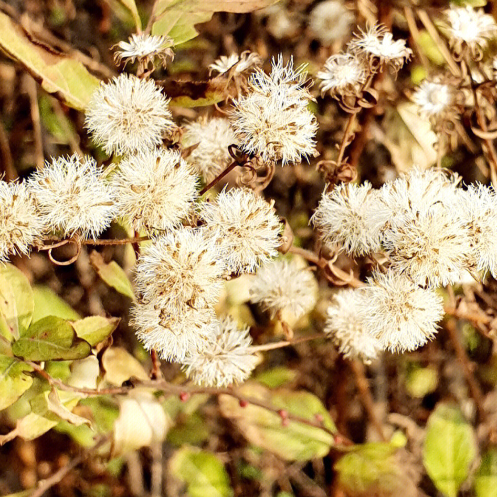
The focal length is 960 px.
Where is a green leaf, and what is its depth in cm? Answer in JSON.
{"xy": [35, 56], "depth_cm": 16.1}
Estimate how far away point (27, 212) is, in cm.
15.4
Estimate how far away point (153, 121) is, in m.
0.154
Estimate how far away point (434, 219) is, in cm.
15.4
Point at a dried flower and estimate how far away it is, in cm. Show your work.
Pixel: (242, 229)
Edges: (221, 191), (262, 262)
Apparent size = sqrt((262 - 221)**2 + (262 - 191)**2) = 82 px
True size ~ 1.3 cm
Depth = focal length * true size / apparent size = 960 * 1.3 / 82 = 15.2 cm
